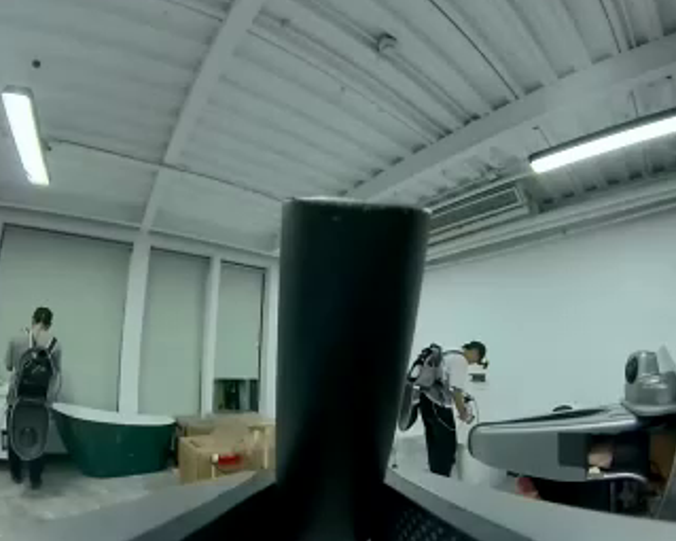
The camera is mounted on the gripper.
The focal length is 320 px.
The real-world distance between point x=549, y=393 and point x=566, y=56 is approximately 9 feet.
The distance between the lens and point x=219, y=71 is 5 feet.
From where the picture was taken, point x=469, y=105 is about 7 feet away.
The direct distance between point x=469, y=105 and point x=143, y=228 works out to 11 feet.
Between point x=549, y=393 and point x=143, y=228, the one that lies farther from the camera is point x=143, y=228.
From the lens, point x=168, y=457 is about 9 feet away.
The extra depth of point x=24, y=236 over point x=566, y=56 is 4 feet.
